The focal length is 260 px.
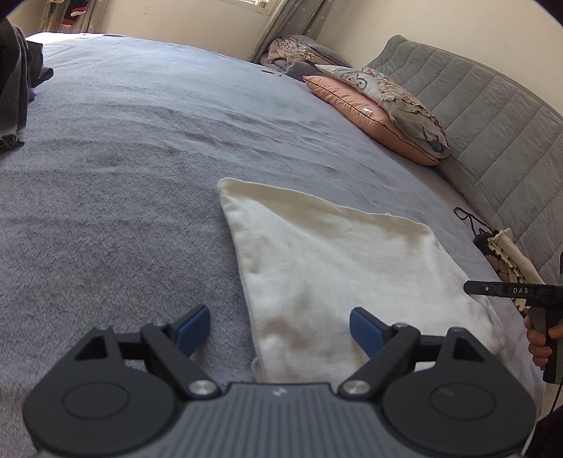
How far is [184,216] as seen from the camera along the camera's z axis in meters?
0.20

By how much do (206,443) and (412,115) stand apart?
37.47 inches

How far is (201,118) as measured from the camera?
1.087 ft

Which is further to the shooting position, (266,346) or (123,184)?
(123,184)

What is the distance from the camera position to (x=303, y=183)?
1.075ft

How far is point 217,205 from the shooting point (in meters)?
0.22

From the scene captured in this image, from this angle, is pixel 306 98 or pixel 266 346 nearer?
pixel 266 346

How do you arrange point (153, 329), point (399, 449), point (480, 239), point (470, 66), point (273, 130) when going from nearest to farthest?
point (399, 449), point (153, 329), point (273, 130), point (480, 239), point (470, 66)

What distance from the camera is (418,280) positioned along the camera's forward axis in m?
0.25

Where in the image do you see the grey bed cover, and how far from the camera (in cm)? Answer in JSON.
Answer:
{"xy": [123, 169], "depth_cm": 19.7}

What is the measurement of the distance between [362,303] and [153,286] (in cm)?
14.3

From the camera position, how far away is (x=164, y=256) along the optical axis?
6.39 inches

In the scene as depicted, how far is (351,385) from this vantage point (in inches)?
2.39

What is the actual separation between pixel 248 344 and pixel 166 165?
0.19 m

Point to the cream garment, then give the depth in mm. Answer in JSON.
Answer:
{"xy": [352, 267], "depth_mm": 216}

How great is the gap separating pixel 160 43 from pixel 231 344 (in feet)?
4.45

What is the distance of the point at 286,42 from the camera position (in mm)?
1672

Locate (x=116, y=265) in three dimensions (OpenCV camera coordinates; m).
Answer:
(-0.100, 0.011, 0.139)

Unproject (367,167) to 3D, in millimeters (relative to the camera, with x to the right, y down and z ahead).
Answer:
(178, -165, 499)
